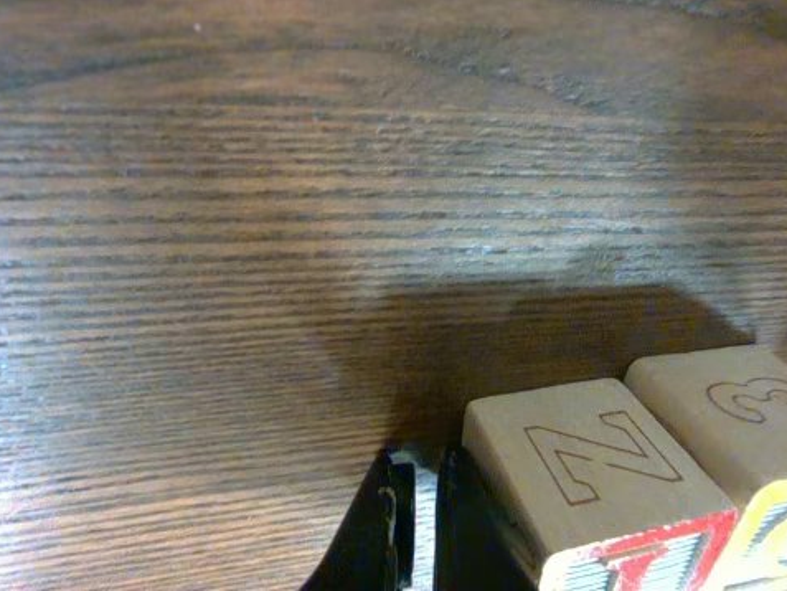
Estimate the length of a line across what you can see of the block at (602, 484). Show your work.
True size ≈ 3.1 cm
Edges: (489, 486), (712, 483)
Apparent size = √((712 - 489)² + (486 - 483)²) = 223 px
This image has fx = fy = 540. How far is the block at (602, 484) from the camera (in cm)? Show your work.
Depth = focal length · true size / apparent size = 540 · 3.1 / 223 = 7.5 cm
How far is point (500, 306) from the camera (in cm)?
8.5
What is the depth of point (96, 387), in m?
0.07
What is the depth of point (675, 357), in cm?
9.8
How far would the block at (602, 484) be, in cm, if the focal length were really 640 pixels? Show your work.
Depth = focal length · true size / apparent size = 640 · 3.1 / 223 = 8.9 cm
